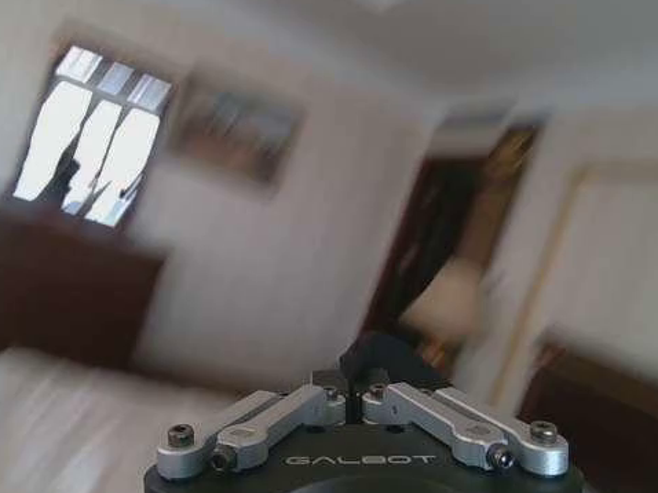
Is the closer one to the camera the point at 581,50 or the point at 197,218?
the point at 581,50

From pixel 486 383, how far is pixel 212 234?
1.865 metres

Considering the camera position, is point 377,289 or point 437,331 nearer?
point 437,331

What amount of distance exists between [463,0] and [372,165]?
4.927 ft

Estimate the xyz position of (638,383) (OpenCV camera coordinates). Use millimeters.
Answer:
(1084, 481, 1919)

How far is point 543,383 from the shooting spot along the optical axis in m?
2.284

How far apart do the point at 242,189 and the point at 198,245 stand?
45.6 centimetres

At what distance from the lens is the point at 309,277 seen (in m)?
3.734

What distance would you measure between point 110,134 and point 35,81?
47.3cm

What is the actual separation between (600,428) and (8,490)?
1905mm

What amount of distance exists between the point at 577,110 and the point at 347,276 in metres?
1.811

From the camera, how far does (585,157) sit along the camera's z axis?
2.533 m

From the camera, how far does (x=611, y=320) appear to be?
2143mm

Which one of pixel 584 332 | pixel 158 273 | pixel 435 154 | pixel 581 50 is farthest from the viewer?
pixel 435 154

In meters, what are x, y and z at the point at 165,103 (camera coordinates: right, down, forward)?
(-0.975, -0.850, 3.220)

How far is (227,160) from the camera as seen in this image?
11.182ft

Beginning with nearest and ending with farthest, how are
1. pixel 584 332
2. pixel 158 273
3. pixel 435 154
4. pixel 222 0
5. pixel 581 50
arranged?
pixel 584 332, pixel 581 50, pixel 158 273, pixel 222 0, pixel 435 154

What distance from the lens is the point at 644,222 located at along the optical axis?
2.156 m

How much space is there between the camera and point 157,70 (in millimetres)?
3175

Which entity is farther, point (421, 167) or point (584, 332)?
point (421, 167)

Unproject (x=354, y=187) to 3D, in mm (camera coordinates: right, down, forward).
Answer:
(172, -402, 3758)

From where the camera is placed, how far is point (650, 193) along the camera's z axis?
217.9cm

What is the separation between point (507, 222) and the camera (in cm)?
286.7
